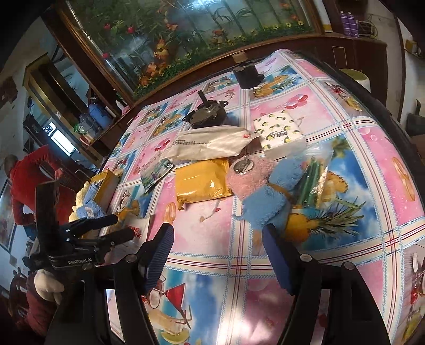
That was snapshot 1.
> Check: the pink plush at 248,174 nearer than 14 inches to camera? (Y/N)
Y
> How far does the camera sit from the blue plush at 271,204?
about 5 inches
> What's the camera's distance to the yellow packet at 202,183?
about 8 inches
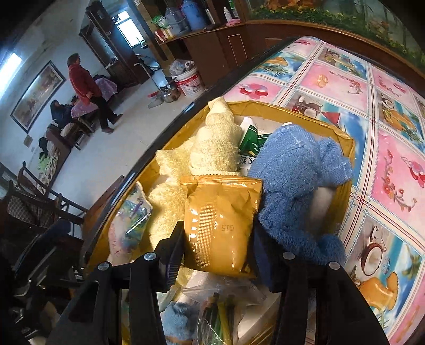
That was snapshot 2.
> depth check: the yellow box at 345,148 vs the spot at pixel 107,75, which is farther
the spot at pixel 107,75
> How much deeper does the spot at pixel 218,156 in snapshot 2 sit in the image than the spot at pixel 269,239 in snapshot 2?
about 2 inches
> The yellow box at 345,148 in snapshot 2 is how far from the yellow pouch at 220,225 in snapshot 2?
about 5 inches
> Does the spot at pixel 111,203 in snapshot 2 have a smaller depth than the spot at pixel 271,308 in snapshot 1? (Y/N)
N
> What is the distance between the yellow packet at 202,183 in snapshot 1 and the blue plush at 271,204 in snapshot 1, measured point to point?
about 4 inches
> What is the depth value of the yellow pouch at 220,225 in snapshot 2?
about 4 inches
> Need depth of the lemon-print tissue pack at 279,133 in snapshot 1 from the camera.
about 7 inches
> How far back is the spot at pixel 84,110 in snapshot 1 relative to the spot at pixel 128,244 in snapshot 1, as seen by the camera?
about 45 inches
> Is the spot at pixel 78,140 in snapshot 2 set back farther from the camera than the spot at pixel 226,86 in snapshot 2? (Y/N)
Y
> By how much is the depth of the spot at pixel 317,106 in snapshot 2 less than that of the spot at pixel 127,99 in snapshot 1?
43 inches
